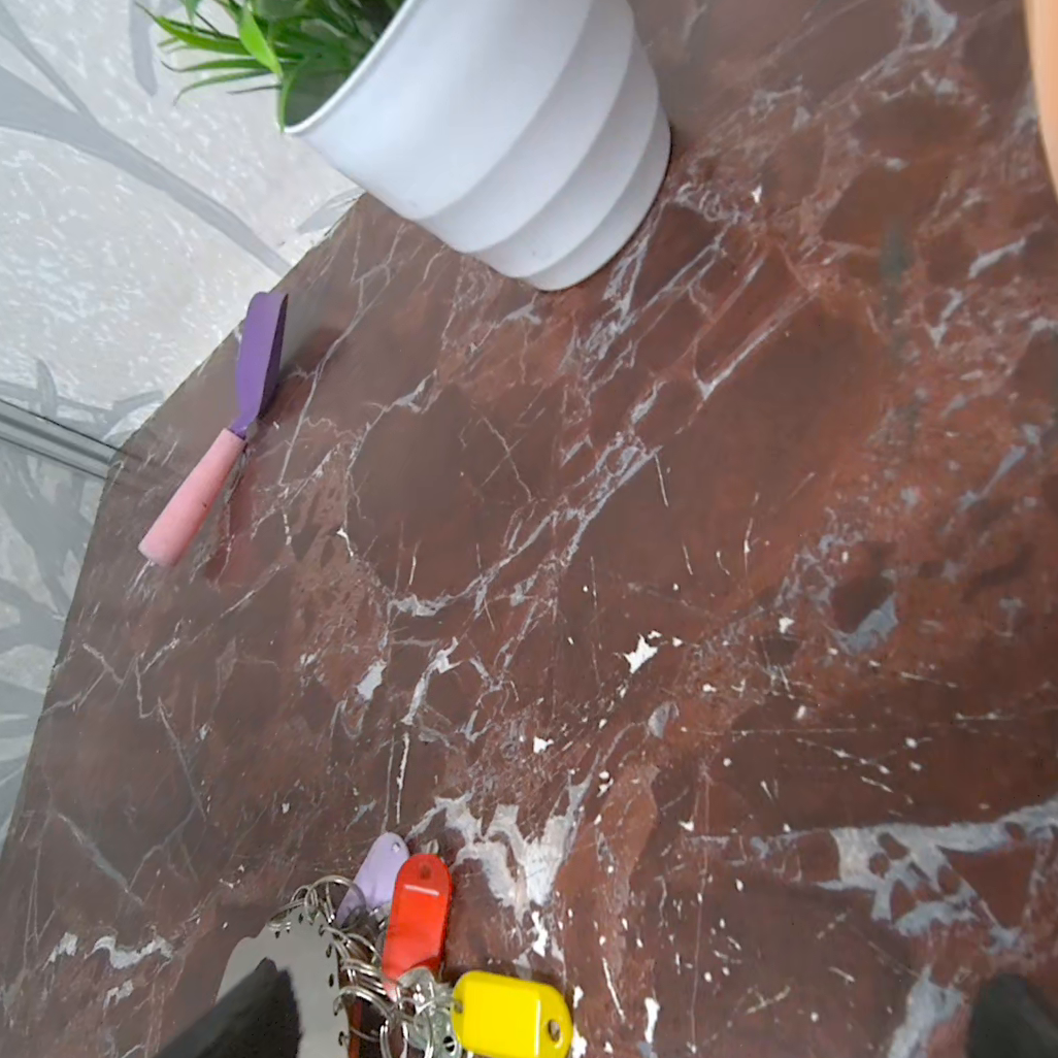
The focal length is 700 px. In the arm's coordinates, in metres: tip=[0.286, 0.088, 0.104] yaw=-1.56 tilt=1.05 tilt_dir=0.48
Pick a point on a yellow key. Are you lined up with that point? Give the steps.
Yellow key: at (514, 1020)
Where the gripper would land if lowered vertically: (869, 974)
Error right in the picture ≈ -0.111 m
Error up in the picture ≈ -0.014 m
Picture right, in the arm's axes = (cos(yaw), sin(yaw)) = (cos(-1.56), sin(-1.56)) = (0.011, -1.000)
Picture up, in the arm's axes = (-sin(yaw), cos(yaw)) = (1.000, 0.011)
Move = error right × picture right + error up × picture up = -0.111 × (0.011, -1.000) + (-0.014) × (1.000, 0.011) = (-0.015, 0.111) m
Goal = tip + move = (0.286, 0.088) + (-0.015, 0.111) = (0.271, 0.199) m
Length of the move = √((-0.015)² + 0.111²) = 0.112 m
Lined up (within 0.02 m)? 0.112 ≥ 0.02, so no
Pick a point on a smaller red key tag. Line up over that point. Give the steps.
Smaller red key tag: at (417, 925)
Where the gripper would land if lowered vertically: (869, 974)
Error right in the picture ≈ -0.159 m
Error up in the picture ≈ 0.013 m
Picture right, in the arm's axes = (cos(yaw), sin(yaw)) = (cos(-1.56), sin(-1.56)) = (0.011, -1.000)
Picture up, in the arm's axes = (-sin(yaw), cos(yaw)) = (1.000, 0.011)
Move = error right × picture right + error up × picture up = -0.159 × (0.011, -1.000) + 0.013 × (1.000, 0.011) = (0.011, 0.159) m
Goal = tip + move = (0.286, 0.088) + (0.011, 0.159) = (0.297, 0.247) m
Length of the move = √(0.011² + 0.159²) = 0.159 m
Lined up already (within 0.02 m)? 0.159 ≥ 0.02, so no
